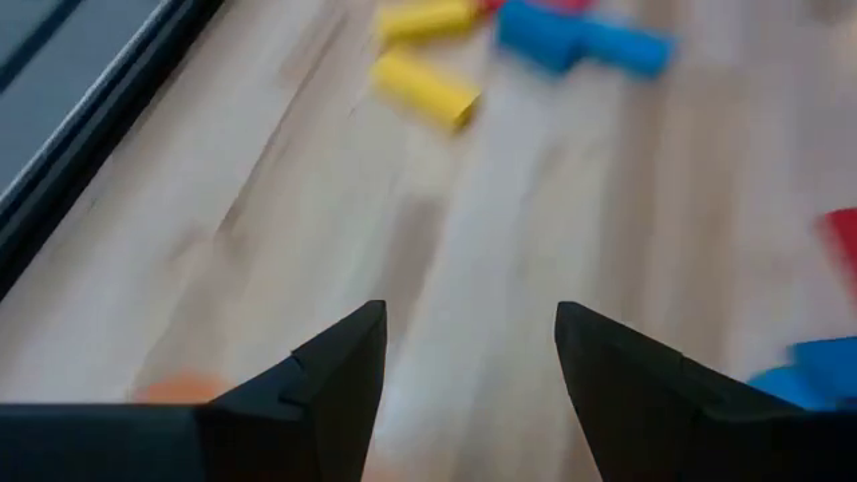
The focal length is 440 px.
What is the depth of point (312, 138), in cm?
29.5
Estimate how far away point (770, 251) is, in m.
0.27
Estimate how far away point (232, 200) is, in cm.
27.5
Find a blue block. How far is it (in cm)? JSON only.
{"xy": [540, 32], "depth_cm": 30.0}
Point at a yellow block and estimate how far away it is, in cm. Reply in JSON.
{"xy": [435, 93], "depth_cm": 29.2}
